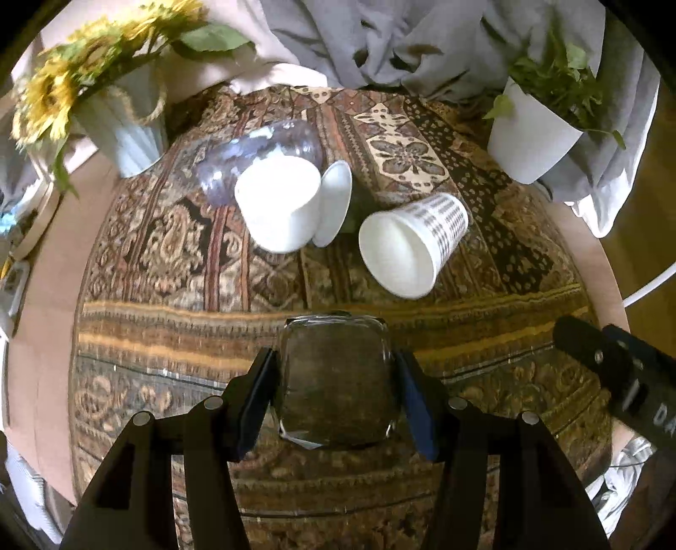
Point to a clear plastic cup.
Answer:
[255, 154]

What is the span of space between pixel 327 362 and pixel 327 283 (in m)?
0.13

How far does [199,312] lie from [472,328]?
0.25m

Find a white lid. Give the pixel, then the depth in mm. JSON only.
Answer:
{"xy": [335, 203], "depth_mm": 198}

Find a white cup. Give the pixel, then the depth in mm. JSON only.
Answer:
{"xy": [280, 209], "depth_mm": 179}

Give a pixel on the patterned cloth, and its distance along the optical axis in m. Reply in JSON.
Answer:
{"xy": [177, 330], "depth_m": 0.197}

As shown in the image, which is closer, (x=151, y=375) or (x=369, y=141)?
(x=151, y=375)

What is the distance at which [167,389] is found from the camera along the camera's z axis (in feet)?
0.57

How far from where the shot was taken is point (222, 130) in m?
0.33

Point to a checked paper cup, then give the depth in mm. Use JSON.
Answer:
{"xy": [416, 243], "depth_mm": 175}

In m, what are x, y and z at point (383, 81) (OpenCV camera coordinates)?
(0.083, -0.353, 0.336)

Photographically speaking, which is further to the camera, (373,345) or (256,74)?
(256,74)

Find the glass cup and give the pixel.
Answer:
(335, 383)

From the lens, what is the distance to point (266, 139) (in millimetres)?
213

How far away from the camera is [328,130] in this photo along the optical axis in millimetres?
333

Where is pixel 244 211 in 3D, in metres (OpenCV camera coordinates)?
(-0.069, -0.058, 0.184)

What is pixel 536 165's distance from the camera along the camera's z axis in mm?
287

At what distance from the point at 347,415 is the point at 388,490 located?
0.13m

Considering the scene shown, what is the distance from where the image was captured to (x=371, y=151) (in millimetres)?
317

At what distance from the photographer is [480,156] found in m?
0.33

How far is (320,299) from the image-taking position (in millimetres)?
220

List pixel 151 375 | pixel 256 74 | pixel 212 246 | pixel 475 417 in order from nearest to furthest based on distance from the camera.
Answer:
pixel 475 417 < pixel 151 375 < pixel 212 246 < pixel 256 74

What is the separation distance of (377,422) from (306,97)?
459 mm
